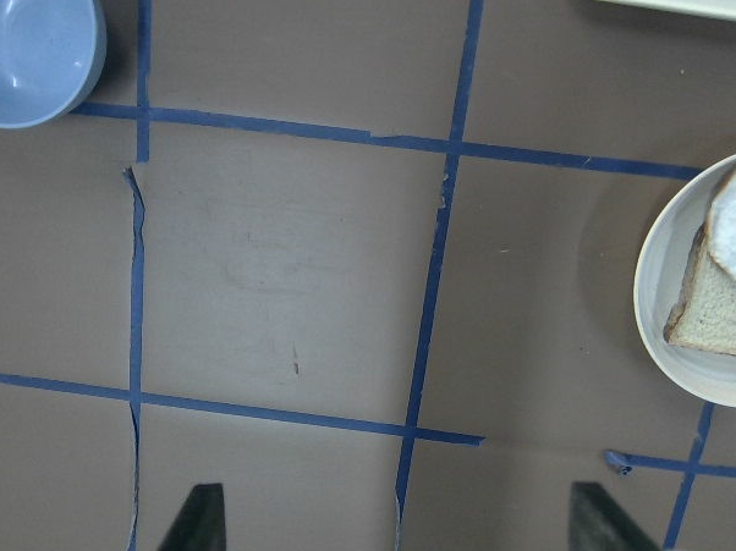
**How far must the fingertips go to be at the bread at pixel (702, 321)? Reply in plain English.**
The distance separating the bread at pixel (702, 321) from the fingertips is 372 millimeters.

